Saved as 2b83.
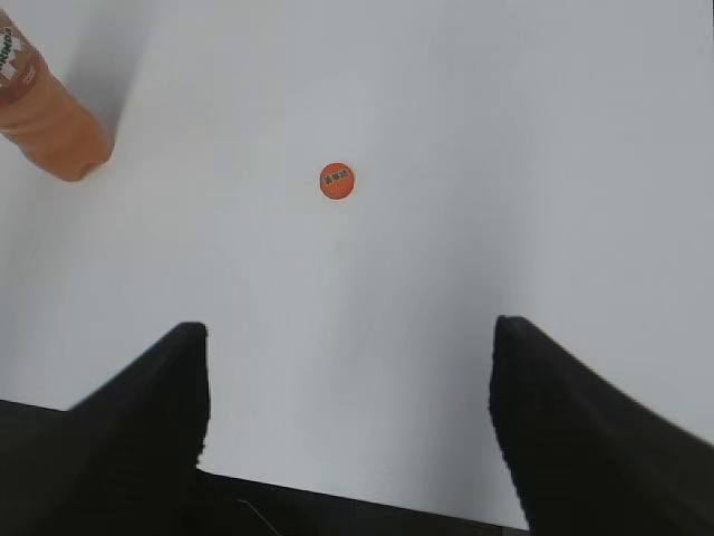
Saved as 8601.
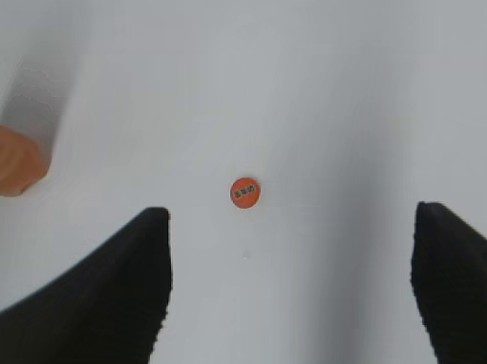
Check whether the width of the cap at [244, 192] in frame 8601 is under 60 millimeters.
Yes.
